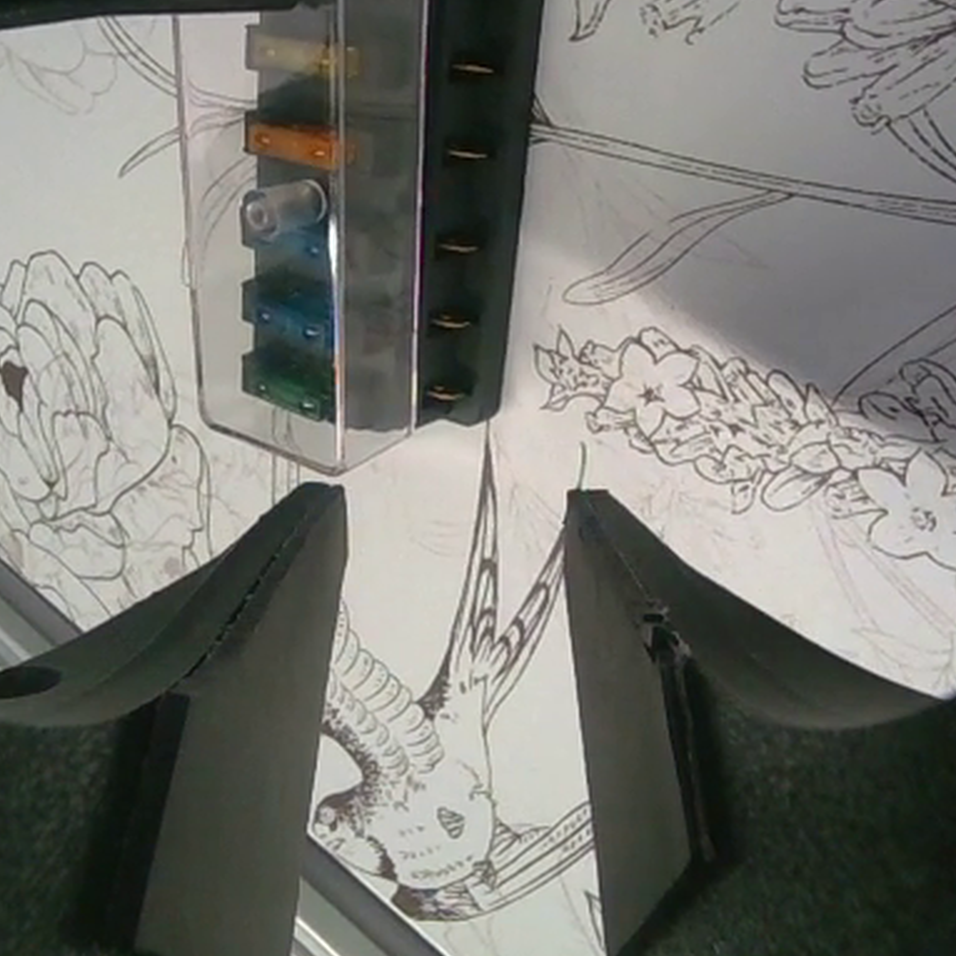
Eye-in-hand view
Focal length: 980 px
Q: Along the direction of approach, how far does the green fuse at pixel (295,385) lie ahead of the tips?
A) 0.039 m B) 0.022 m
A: A) 0.039 m
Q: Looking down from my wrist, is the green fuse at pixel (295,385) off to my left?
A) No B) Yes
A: B) Yes
